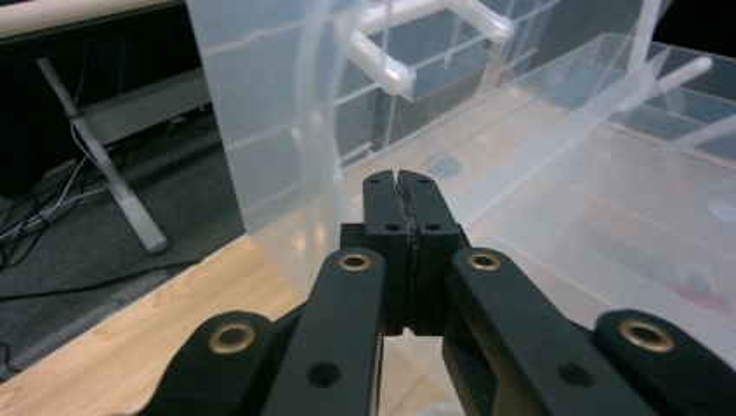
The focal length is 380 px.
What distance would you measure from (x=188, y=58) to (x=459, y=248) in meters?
1.98

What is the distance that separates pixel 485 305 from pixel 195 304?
1.142ft

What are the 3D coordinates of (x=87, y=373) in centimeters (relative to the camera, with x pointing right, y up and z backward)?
(-23.0, -13.5, -30.6)

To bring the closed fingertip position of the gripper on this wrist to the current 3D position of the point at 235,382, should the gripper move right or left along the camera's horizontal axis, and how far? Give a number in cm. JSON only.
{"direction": "left", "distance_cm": 2.8}

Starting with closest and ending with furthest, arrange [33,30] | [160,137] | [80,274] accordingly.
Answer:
1. [33,30]
2. [80,274]
3. [160,137]

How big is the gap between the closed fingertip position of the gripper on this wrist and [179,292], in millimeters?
326

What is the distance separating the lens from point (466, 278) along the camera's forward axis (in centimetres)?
7.2

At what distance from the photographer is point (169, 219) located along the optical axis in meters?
1.41

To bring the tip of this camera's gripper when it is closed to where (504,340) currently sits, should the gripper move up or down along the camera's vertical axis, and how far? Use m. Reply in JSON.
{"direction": "down", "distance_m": 0.018}

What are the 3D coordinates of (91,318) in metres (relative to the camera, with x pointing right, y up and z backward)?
(-0.818, -0.324, -1.102)

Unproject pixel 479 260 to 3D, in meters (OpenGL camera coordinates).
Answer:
(0.023, -0.011, -0.079)

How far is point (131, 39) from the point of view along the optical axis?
4.935 feet

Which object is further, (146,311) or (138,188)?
(138,188)

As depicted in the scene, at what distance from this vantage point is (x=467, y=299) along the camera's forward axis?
0.07 meters

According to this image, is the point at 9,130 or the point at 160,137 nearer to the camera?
the point at 9,130

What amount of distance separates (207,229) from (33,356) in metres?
0.58

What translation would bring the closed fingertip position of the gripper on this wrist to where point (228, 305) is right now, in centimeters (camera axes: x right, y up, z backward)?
(-13.9, -8.8, -23.6)

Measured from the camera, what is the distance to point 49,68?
3.661ft

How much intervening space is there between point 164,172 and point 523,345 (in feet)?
6.00

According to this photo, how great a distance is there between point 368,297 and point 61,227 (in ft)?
5.74

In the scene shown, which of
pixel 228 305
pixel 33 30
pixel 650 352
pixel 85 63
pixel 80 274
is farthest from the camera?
pixel 85 63

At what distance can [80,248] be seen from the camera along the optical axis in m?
1.31

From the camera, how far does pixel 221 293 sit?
35.9 centimetres

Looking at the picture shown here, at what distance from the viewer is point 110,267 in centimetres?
123.9

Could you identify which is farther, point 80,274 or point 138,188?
point 138,188

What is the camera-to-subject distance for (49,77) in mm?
1125

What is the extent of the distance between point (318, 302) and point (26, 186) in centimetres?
204.4
